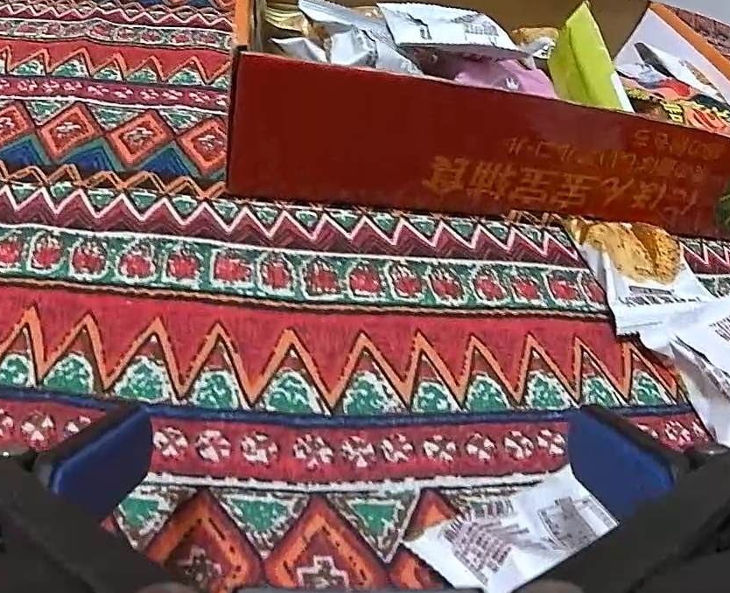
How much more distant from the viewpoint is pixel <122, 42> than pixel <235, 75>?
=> about 12.9 cm
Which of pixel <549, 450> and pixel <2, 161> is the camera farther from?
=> pixel <2, 161>
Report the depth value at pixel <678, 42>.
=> about 42.7 cm
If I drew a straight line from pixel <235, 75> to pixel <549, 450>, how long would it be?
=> about 18.1 cm
